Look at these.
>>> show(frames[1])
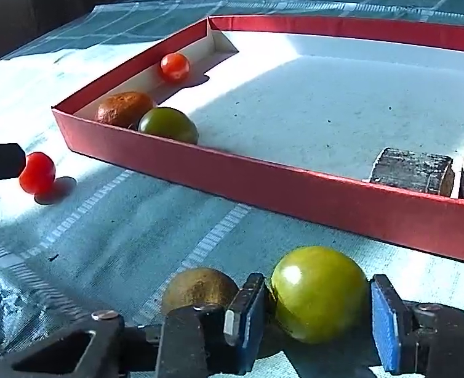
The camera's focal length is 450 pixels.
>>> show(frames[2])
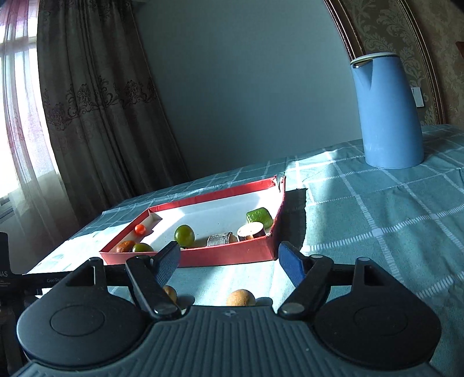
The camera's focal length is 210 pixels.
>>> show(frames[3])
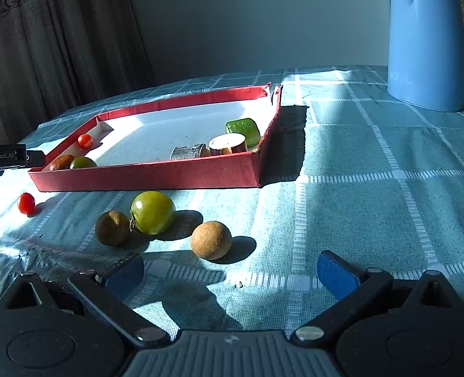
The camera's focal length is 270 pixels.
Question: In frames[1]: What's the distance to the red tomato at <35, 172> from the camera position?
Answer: Roughly 27.9 cm

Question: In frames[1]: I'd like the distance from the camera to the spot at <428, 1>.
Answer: Roughly 47.6 cm

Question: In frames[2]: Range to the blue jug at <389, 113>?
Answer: Roughly 31.0 cm

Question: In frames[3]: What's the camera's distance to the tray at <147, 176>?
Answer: Roughly 25.1 cm

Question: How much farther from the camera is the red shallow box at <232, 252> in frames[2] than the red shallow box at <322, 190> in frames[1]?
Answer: 6.1 cm

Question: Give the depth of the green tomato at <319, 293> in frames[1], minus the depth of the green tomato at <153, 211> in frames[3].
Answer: -5.4 cm

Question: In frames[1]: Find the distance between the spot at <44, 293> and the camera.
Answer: Roughly 20.3 cm

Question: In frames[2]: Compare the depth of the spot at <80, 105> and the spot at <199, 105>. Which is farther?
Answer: The spot at <199, 105>

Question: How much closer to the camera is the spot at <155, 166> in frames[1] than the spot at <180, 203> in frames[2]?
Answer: 21.9 cm

